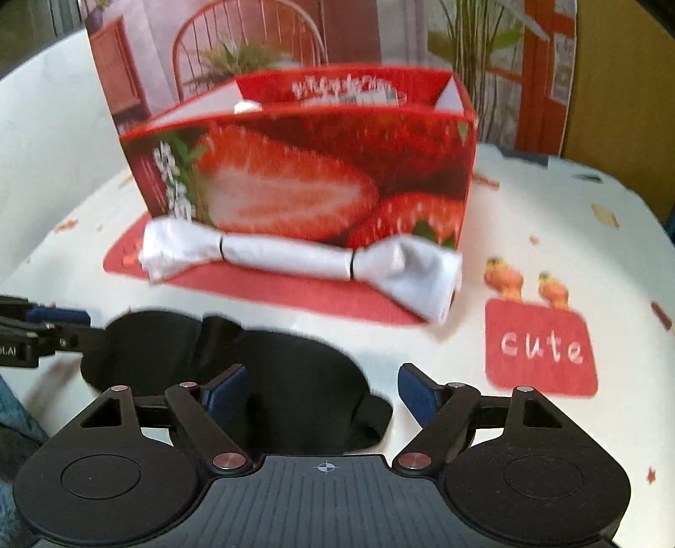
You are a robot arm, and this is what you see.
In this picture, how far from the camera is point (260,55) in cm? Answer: Point (260,55) sits about 54.8 cm away.
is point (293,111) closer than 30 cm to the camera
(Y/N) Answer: Y.
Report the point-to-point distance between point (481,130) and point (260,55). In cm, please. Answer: Approximately 50.7 cm.
